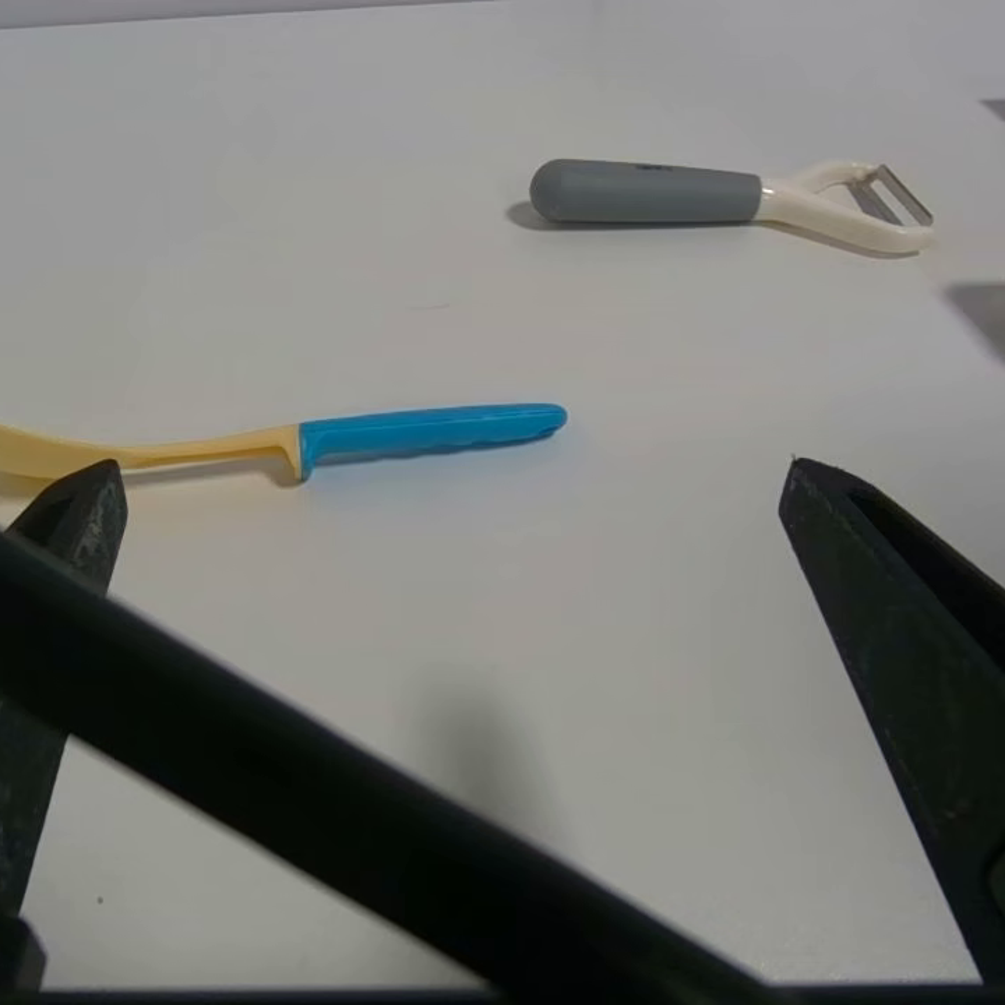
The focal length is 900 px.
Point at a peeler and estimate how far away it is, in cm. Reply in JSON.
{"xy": [584, 190], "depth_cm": 33.3}
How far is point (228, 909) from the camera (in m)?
0.171
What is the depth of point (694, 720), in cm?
19.4
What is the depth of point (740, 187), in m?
0.333
